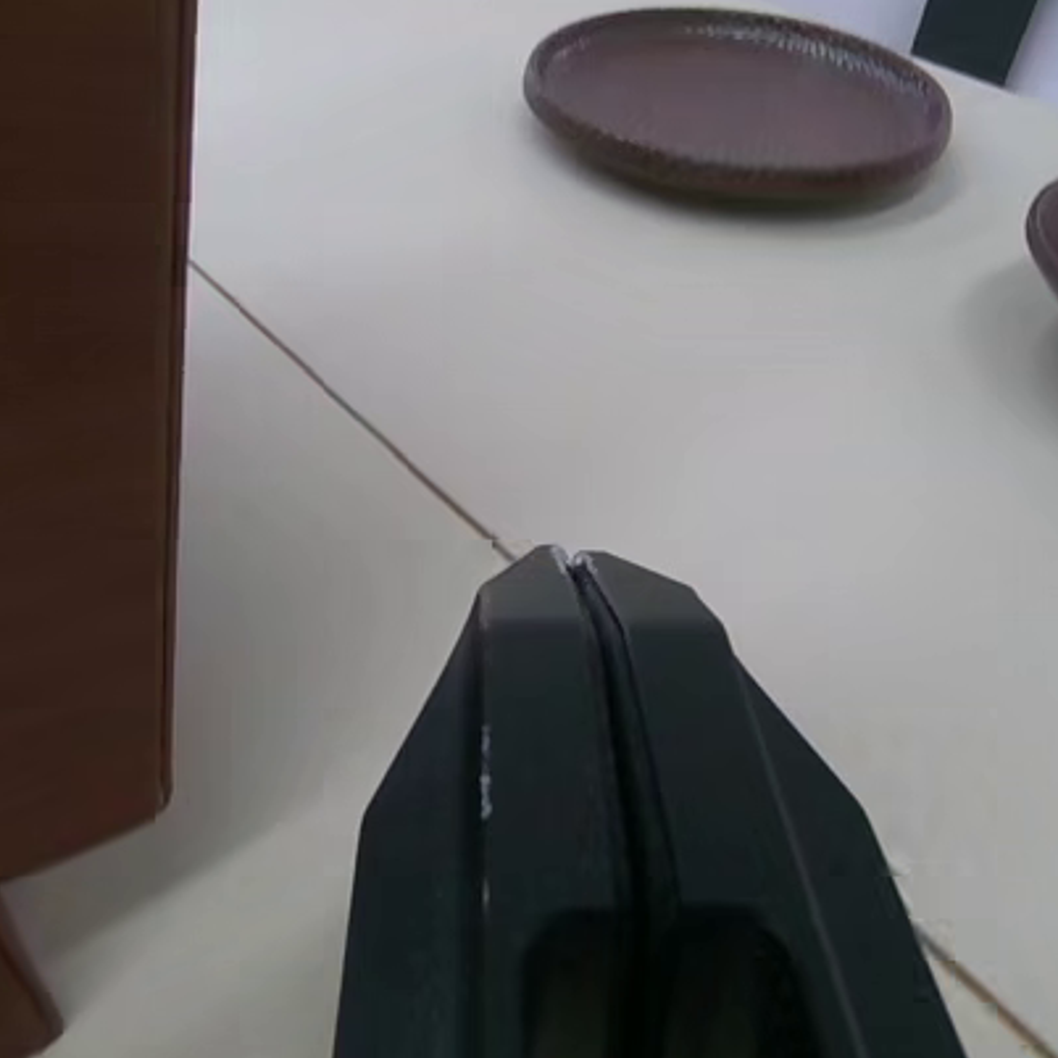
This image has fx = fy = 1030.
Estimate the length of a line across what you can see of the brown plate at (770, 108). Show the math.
Real size: about 16.4 cm
Edge pixels: (524, 86), (949, 124)
Size in pixels = sqrt((949 - 524)^2 + (124 - 86)^2) = 427 px
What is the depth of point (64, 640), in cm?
12.1
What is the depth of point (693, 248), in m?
0.348
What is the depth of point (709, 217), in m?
0.364
